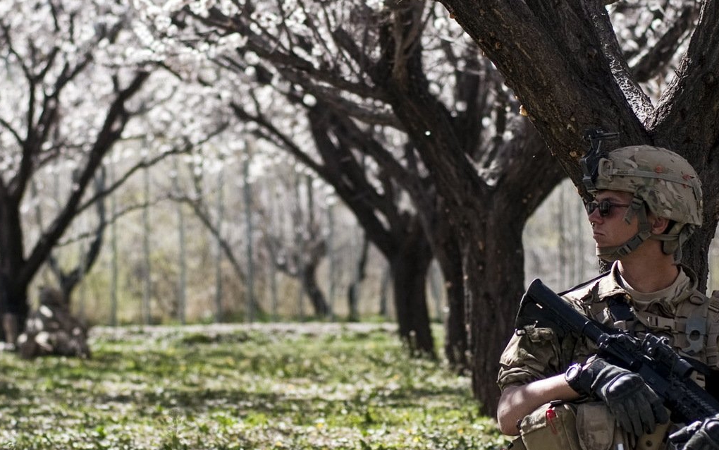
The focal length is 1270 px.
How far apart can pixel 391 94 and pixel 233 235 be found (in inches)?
1619

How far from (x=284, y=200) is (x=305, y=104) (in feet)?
106

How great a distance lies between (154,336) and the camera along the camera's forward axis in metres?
27.6

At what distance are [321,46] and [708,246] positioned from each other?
553 centimetres

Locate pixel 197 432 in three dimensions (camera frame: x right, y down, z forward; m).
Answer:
(-1.31, 1.67, 10.25)

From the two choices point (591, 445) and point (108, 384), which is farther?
point (108, 384)

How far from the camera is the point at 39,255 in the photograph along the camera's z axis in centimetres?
2109

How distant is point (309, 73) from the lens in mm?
10681

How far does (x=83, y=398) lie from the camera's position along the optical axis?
13381mm

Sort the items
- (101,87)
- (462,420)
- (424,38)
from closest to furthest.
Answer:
(462,420), (424,38), (101,87)

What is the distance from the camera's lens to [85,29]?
21.8 metres

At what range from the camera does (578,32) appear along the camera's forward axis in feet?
20.1

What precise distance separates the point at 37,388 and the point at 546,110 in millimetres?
9923

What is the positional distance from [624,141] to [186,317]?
4039 cm

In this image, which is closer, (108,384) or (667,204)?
(667,204)

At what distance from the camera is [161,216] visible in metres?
52.9

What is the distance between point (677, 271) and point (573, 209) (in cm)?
5222

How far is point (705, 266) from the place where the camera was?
622cm

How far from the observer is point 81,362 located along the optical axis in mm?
18983

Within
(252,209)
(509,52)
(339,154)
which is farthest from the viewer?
(252,209)

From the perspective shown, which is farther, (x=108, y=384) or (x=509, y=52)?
(x=108, y=384)

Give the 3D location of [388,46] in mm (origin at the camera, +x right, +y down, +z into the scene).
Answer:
(242, -1483, 10634)

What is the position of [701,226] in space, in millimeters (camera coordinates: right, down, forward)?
(1501, 4, 5680)
